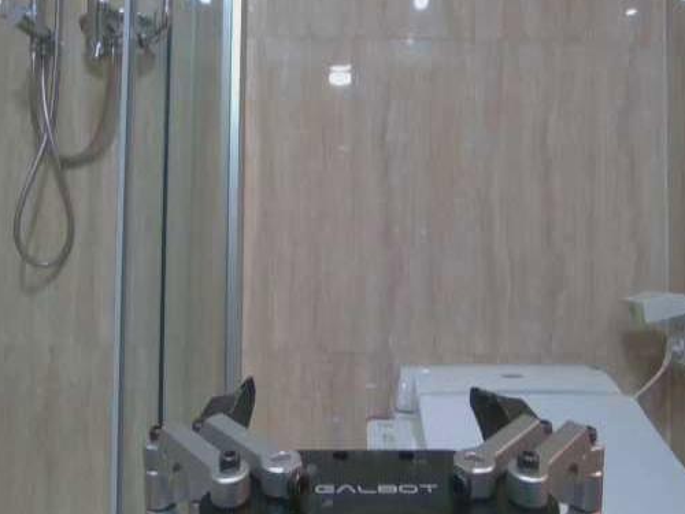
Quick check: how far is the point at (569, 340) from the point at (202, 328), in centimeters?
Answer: 78.4 centimeters
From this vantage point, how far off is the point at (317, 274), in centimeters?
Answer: 101.7 centimeters
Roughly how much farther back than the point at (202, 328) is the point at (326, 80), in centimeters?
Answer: 20.6 centimeters
